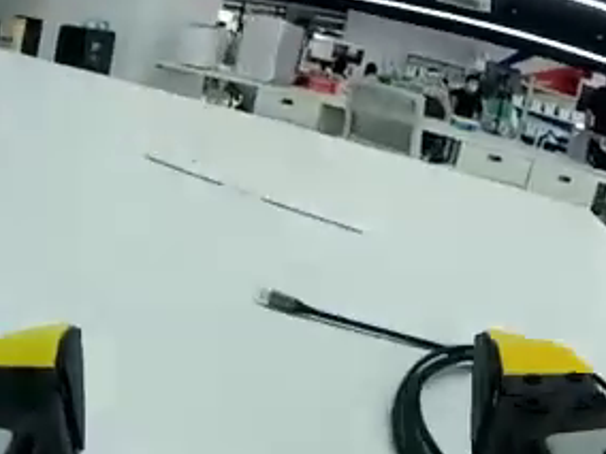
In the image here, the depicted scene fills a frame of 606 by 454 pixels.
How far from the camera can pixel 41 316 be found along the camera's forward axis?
0.22 metres

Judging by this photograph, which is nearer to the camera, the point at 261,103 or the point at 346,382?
the point at 346,382

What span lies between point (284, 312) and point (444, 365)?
0.362ft

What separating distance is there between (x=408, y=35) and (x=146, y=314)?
541.5 cm

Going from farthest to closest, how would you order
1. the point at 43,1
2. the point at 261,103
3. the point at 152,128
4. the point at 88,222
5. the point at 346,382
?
1. the point at 43,1
2. the point at 261,103
3. the point at 152,128
4. the point at 88,222
5. the point at 346,382

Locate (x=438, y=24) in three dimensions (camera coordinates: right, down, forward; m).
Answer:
(1.686, -2.387, 4.881)

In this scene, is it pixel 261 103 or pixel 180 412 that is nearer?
pixel 180 412

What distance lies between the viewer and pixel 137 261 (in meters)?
0.31

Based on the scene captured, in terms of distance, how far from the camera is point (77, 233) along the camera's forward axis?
0.32 metres

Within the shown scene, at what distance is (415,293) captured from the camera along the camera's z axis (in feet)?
1.22

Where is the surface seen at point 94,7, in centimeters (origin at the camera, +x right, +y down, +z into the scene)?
(-157.5, -160.6, 282.8)

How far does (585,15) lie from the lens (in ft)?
14.35

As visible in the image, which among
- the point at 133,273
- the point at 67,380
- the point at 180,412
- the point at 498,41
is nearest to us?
the point at 67,380

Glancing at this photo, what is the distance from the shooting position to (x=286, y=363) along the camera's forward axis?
0.813 ft

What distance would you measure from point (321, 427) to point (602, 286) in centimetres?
43.5

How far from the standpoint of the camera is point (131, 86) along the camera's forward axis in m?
1.22

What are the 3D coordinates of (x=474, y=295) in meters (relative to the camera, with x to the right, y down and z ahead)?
(0.154, 0.066, 0.386)

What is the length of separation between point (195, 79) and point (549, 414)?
329.1 centimetres

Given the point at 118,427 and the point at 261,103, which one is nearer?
the point at 118,427

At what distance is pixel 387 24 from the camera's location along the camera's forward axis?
4.96 metres

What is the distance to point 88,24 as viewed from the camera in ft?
9.43

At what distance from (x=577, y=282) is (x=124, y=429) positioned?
0.48m

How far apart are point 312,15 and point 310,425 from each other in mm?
5443
